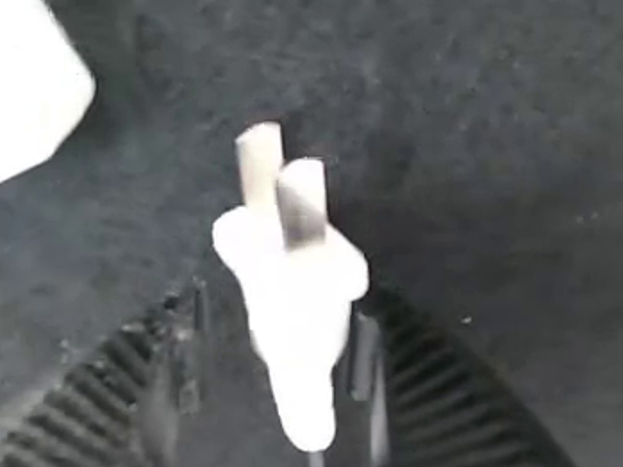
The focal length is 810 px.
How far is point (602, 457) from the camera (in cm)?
14.3
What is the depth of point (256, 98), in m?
0.114
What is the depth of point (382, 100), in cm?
11.3
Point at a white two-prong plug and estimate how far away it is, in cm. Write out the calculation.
Pixel: (300, 273)
Endpoints: (245, 304), (364, 259)
Size in pixels = √((364 − 245)² + (304 − 259)²) = 127 px
Actual size ≈ 1.9 cm
Depth = focal length × actual size / size in pixels = 810 × 1.9 / 127 = 12.1 cm
